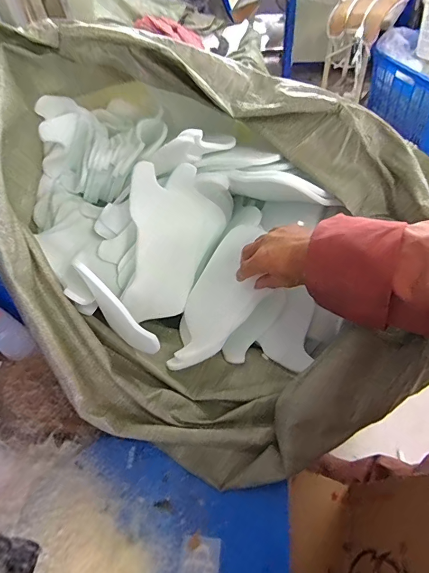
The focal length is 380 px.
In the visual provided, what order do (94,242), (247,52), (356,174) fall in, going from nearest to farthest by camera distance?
(356,174) < (94,242) < (247,52)

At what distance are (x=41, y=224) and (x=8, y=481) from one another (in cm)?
39.0

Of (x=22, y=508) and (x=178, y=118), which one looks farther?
(x=178, y=118)

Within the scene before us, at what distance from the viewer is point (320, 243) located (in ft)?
1.340

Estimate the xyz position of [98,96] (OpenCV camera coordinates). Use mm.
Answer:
(-209, -344, 694)

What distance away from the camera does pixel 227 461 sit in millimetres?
480

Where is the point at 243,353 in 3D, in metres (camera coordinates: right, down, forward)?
(0.045, 0.102, 0.574)

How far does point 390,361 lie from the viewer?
443mm

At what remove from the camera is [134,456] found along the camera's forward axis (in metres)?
0.500

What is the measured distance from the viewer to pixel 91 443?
1.695 feet

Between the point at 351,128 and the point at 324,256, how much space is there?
25.3 cm

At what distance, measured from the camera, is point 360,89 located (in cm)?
199.0

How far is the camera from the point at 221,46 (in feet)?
6.649

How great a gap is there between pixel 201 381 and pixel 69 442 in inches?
7.86

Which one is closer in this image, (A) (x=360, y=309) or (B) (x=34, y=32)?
(A) (x=360, y=309)

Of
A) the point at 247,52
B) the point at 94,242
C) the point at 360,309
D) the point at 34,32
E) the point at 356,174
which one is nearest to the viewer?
the point at 360,309

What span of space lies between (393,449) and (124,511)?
93.2cm

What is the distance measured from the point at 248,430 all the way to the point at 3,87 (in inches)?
19.96

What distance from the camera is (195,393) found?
519 mm

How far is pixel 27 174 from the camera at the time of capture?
543mm

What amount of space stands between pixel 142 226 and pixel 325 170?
283 mm

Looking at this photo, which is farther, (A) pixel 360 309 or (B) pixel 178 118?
(B) pixel 178 118

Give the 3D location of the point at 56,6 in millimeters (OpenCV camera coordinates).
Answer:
(-314, -556, 767)
